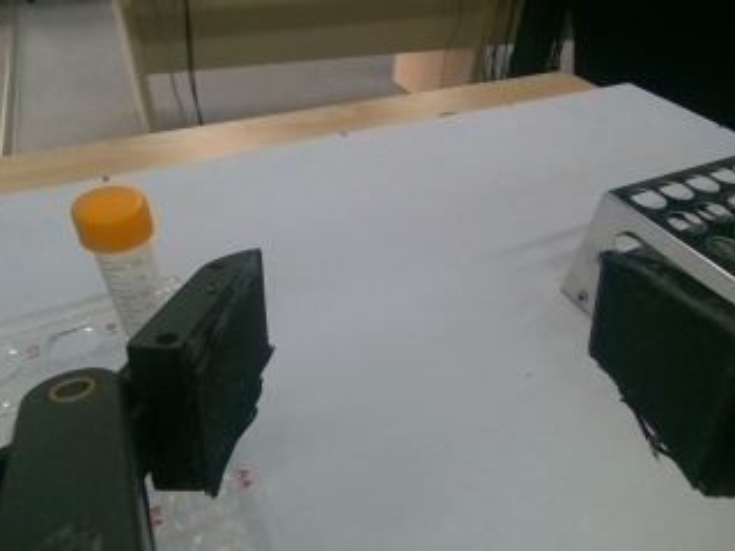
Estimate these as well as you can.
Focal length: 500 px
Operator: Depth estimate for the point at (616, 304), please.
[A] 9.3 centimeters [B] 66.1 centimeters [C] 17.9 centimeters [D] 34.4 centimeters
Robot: A
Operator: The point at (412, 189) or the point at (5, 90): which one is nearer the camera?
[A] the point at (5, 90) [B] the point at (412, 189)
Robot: B
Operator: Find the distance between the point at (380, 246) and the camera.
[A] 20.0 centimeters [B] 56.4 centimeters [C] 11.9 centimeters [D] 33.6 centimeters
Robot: D
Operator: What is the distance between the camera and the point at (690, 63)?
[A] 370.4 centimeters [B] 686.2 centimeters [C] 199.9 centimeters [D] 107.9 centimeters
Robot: D
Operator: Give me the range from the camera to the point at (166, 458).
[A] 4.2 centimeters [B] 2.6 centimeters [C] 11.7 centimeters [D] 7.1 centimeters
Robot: D
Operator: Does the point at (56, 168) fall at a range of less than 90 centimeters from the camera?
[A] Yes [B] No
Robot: A
